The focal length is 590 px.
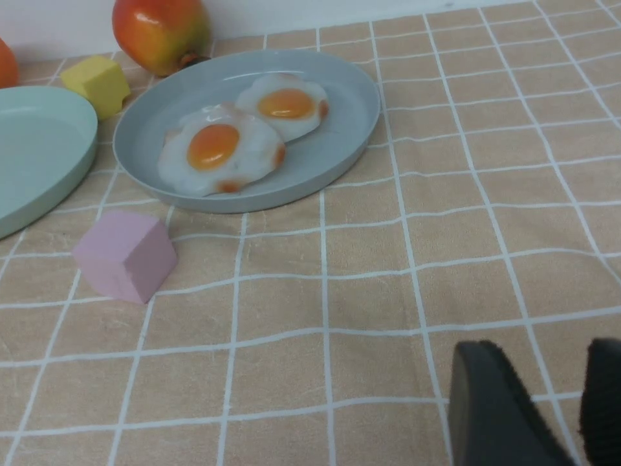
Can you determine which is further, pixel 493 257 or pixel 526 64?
pixel 526 64

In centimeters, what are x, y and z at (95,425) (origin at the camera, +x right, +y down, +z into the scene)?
(-9.8, 8.8, 26.8)

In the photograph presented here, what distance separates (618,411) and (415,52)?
0.43 meters

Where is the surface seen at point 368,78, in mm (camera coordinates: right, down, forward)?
(42, -112, 427)

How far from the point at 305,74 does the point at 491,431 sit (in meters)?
0.42

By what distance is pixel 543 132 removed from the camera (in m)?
0.39

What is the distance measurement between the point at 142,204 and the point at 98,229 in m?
0.07

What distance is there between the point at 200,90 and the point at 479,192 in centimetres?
24.2

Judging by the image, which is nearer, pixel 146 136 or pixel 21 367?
pixel 21 367

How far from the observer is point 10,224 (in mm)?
366

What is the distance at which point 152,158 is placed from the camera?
41.2 centimetres

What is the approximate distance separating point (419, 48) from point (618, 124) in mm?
175

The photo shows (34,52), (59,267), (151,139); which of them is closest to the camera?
(59,267)

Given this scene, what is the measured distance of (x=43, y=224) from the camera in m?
0.38

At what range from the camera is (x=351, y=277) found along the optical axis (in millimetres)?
314

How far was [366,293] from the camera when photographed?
0.30 meters

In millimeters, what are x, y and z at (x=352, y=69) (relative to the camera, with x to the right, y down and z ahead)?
(32, -122, 443)

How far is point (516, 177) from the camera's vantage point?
1.164 ft

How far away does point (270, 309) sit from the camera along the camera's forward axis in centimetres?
30.1

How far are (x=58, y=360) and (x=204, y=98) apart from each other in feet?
0.80

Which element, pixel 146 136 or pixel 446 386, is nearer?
pixel 446 386

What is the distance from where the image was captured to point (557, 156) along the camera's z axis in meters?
0.36

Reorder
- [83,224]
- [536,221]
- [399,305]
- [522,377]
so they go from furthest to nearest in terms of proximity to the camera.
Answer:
[83,224] → [536,221] → [399,305] → [522,377]
